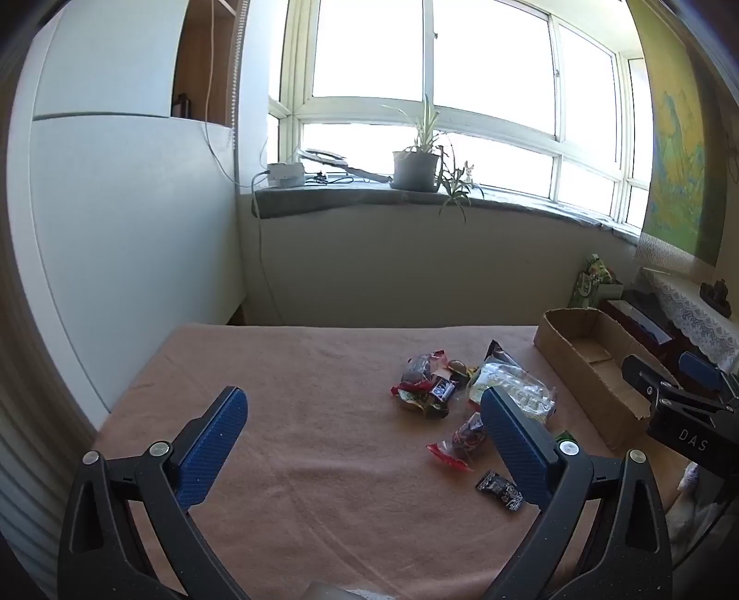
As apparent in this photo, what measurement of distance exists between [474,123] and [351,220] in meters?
1.11

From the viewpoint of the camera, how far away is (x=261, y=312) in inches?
33.88

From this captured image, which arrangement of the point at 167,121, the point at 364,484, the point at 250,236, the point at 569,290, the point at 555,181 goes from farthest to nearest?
the point at 555,181, the point at 569,290, the point at 250,236, the point at 167,121, the point at 364,484

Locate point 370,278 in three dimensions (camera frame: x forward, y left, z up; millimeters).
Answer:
(819, -18, 81)

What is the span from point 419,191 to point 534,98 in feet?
4.52

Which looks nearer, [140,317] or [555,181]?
[140,317]

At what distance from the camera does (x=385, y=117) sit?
1.22 meters

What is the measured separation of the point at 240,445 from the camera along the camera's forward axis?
251 mm

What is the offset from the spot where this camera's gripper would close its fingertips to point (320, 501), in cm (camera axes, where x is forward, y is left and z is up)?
(7.4, 3.8, -13.6)

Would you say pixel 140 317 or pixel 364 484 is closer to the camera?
pixel 364 484

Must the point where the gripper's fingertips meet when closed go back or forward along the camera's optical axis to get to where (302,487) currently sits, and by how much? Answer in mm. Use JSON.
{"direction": "forward", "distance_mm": 86}

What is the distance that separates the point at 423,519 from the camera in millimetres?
190

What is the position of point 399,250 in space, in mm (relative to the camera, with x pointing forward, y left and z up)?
(787, -98, 157)

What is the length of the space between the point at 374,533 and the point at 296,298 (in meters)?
0.72

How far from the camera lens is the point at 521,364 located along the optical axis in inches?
14.89

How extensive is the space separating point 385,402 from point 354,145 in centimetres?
136.5

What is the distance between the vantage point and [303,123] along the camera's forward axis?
4.022ft

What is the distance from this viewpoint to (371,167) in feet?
4.47

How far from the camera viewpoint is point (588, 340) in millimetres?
415

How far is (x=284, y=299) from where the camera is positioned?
839mm

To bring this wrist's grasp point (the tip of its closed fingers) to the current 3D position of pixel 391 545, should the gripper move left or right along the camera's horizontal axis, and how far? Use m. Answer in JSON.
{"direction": "right", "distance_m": 0.022}

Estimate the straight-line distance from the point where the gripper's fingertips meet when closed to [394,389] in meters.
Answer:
0.20

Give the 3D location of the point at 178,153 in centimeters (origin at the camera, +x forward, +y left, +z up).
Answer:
(38.7, 34.2, 28.3)

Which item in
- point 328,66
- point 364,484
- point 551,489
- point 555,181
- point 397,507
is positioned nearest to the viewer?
point 551,489

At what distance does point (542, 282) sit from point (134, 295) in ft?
3.63

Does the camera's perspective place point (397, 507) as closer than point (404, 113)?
Yes

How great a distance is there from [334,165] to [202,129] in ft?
2.35
